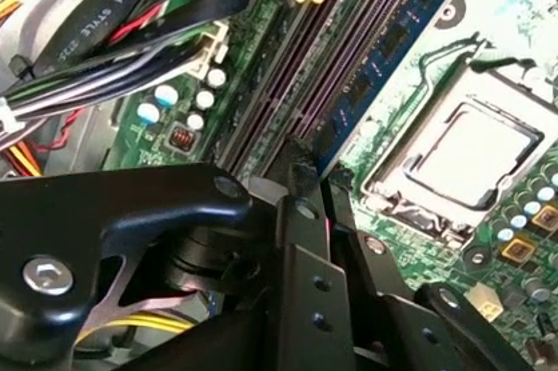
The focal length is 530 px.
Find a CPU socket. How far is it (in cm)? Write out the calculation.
Position in the image: (481, 132)
Endpoints: (403, 222), (523, 86)
Apparent size = sqrt((523 - 403)^2 + (222 - 86)^2) = 181 px
Actual size ≈ 6.6 cm
Depth = focal length * actual size / apparent size = 530 * 6.6 / 181 = 19.3 cm
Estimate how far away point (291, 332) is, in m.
0.08
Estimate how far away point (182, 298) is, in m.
0.11
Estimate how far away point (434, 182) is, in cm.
19.8
